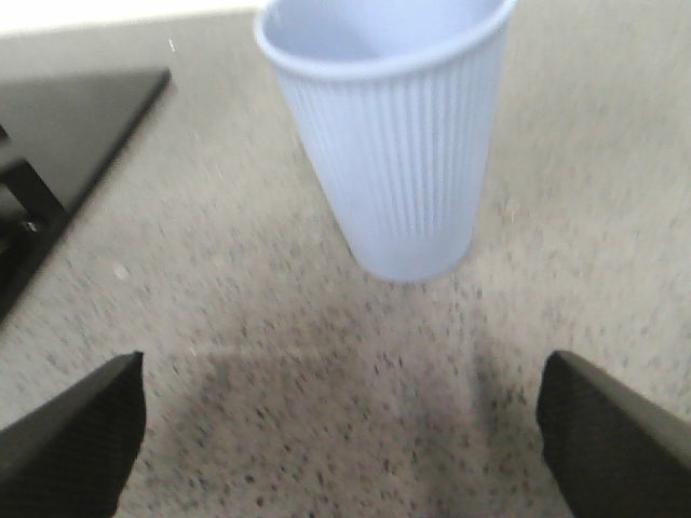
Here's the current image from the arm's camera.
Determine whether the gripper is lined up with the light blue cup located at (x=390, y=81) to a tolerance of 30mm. Nope.
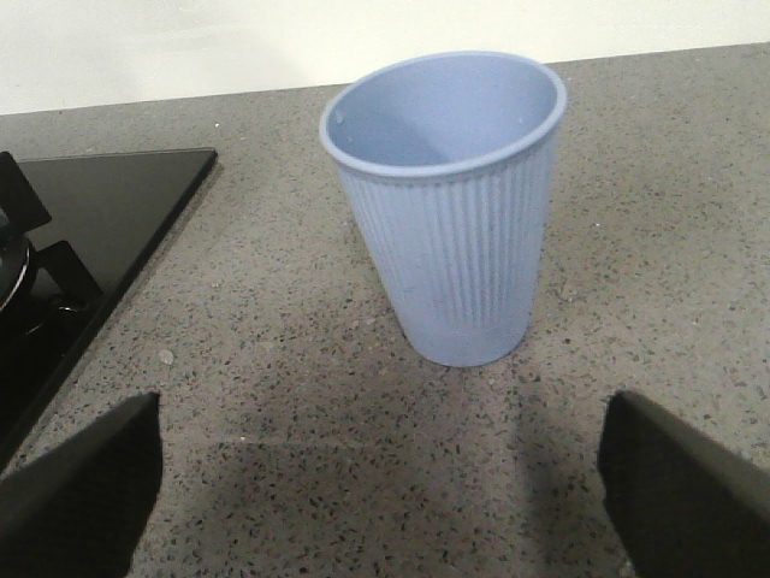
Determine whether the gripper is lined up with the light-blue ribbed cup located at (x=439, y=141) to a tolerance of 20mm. Nope.
